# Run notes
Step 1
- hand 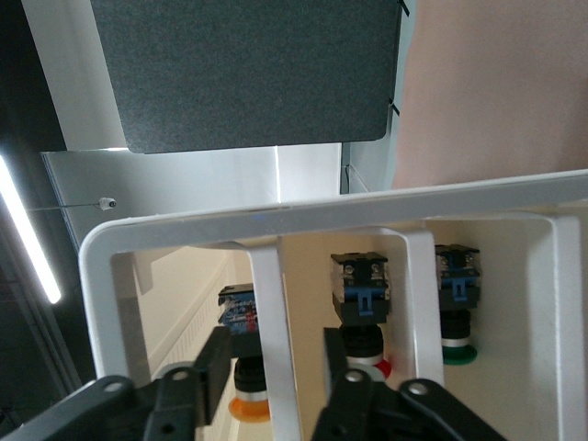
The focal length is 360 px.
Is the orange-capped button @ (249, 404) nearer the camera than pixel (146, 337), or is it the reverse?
pixel (146, 337)

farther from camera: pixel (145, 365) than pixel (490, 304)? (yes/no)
no

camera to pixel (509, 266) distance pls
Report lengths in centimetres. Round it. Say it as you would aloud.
twenty centimetres

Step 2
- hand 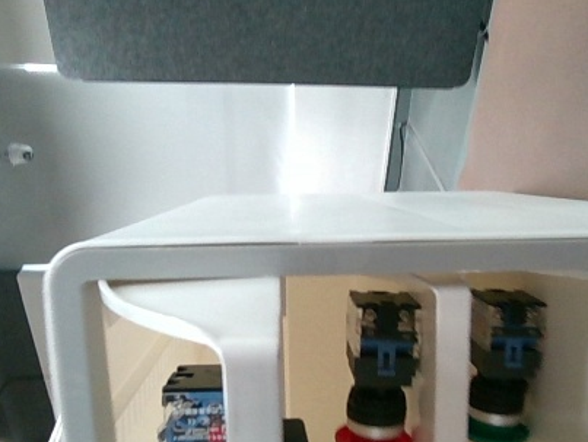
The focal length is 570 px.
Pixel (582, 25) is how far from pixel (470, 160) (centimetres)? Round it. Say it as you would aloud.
twenty-four centimetres

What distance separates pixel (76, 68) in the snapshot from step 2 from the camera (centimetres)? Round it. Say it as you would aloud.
two hundred sixty-seven centimetres

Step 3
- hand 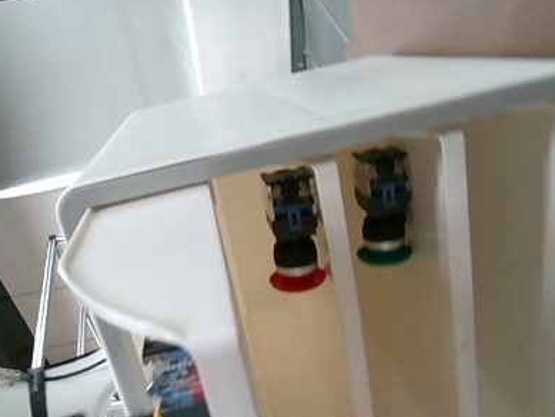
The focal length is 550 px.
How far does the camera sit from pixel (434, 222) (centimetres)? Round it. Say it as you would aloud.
thirty-five centimetres

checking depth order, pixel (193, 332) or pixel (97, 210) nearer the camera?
pixel (193, 332)

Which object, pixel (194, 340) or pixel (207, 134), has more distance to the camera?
pixel (207, 134)

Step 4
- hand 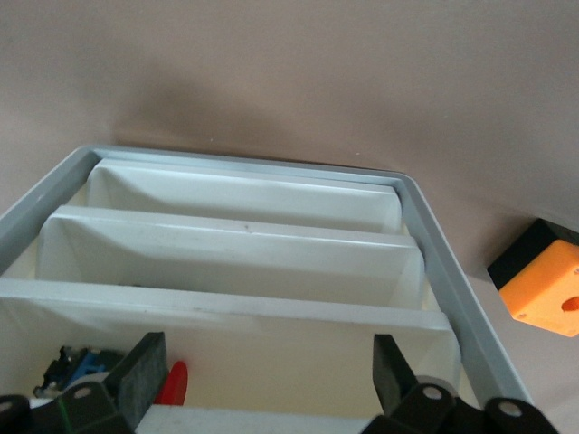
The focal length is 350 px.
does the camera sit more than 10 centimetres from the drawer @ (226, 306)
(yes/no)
yes

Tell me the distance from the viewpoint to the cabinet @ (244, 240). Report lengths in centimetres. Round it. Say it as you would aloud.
twenty-four centimetres

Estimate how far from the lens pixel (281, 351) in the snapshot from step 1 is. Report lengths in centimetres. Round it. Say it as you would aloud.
fifteen centimetres

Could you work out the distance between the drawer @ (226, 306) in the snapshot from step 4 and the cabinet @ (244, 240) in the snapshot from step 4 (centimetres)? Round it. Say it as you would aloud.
six centimetres

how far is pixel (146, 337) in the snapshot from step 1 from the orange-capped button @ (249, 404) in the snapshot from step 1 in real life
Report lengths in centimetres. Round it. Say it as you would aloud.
eight centimetres

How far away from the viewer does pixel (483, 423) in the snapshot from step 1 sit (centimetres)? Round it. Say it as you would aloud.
nine centimetres

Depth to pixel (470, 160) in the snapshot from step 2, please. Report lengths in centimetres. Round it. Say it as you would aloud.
sixty-five centimetres

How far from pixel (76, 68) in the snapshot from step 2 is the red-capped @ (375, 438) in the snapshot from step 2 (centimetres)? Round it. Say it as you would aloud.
two hundred seventy-five centimetres

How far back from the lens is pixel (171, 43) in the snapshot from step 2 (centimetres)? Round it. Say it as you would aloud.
two hundred sixty-four centimetres

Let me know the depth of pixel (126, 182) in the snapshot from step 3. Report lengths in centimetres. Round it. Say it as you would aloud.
twenty-seven centimetres

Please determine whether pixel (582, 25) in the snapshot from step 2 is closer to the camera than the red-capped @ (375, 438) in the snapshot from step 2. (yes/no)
no

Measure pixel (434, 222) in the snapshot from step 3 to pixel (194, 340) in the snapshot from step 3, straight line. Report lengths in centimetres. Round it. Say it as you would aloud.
twenty-four centimetres

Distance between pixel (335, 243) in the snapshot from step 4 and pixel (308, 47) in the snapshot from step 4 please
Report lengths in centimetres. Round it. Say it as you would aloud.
fourteen centimetres

